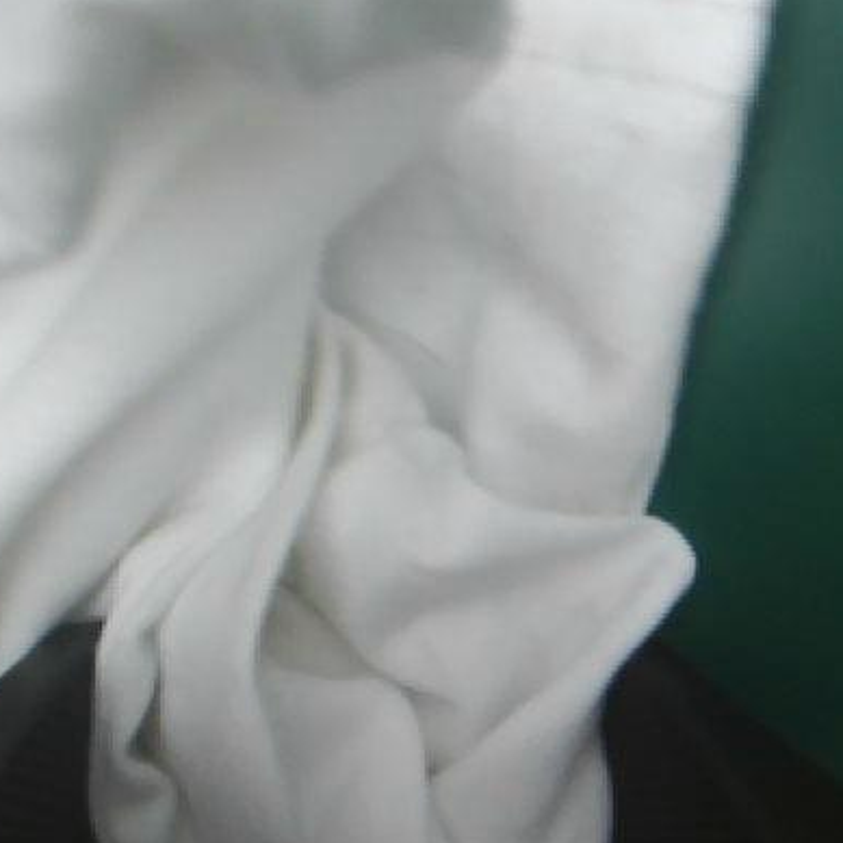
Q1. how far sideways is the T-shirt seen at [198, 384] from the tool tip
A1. 1.7 cm to the left

